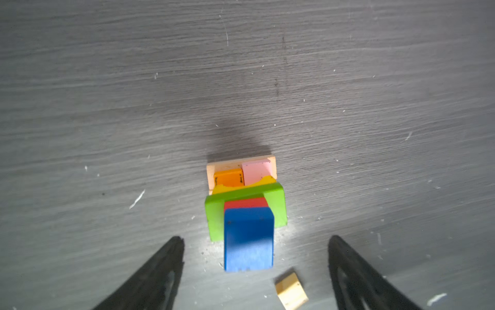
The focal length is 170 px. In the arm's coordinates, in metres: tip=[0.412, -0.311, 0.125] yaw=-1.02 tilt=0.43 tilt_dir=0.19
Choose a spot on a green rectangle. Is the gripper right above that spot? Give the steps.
Green rectangle: at (270, 191)
Spot straight below the gripper: (249, 240)
Gap right in the image ~ 0.021 m
Gap up in the image ~ 0.017 m
Image right, in the arm's axes = (cos(yaw), sin(yaw)) = (cos(-1.02), sin(-1.02)) = (0.523, -0.852)
Image up, in the arm's axes = (-sin(yaw), cos(yaw)) = (0.852, 0.523)
Move = gap right * image right + gap up * image up = 0.021 * (0.523, -0.852) + 0.017 * (0.852, 0.523) = (0.025, -0.009) m
Target = tip + move = (0.412, -0.311) + (0.025, -0.009) = (0.437, -0.320) m
Distance to move = sqrt(0.025**2 + (-0.009)**2) = 0.027 m
Lined up (within 0.02 m)? 0.027 >= 0.02, so no
